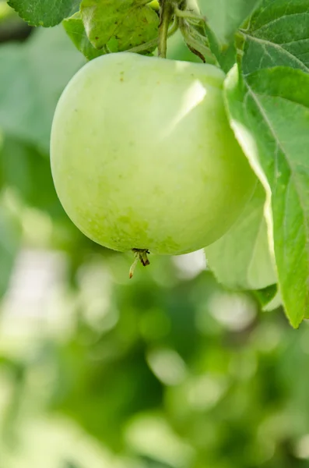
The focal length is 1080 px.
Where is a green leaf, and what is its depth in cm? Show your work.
Location: (244, 250)
Opposite edges: (236, 288), (259, 183)
Span in pixels = √((259 − 236)² + (288 − 183)²) = 107 px
Real span ≈ 4.3 cm
Distance = focal length × real span / span in pixels = 1080 × 4.3 / 107 = 43.4 cm
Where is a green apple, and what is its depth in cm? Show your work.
Location: (149, 155)
Opposite edges: (82, 68), (212, 241)
Span in pixels = √((212 − 82)² + (241 − 68)²) = 216 px
Real span ≈ 7.0 cm
Distance = focal length × real span / span in pixels = 1080 × 7.0 / 216 = 35.0 cm
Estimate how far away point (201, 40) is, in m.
0.379
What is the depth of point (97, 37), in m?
0.376
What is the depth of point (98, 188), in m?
0.352
